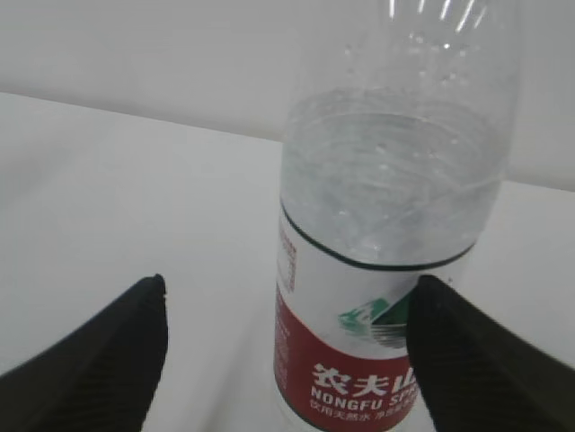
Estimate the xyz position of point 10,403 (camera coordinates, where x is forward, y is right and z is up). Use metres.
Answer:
(0.065, -0.041, -0.030)

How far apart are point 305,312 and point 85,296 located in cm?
17.8

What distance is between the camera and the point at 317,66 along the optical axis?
385mm

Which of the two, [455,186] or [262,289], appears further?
[455,186]

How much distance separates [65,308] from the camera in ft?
0.846

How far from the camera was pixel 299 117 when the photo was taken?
41.9cm

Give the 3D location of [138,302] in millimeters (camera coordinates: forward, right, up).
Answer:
(96, -33, -22)

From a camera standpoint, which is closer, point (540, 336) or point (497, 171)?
point (540, 336)

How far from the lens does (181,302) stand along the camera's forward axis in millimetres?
264

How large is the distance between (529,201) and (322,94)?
0.195 metres

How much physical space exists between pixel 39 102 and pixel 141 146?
158mm

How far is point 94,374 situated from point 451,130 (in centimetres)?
36.6

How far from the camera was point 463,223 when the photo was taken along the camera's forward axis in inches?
13.05

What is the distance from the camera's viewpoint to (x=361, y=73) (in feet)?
1.236

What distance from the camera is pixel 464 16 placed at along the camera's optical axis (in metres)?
0.332

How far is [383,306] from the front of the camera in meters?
0.127

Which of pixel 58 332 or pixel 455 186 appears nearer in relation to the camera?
pixel 58 332
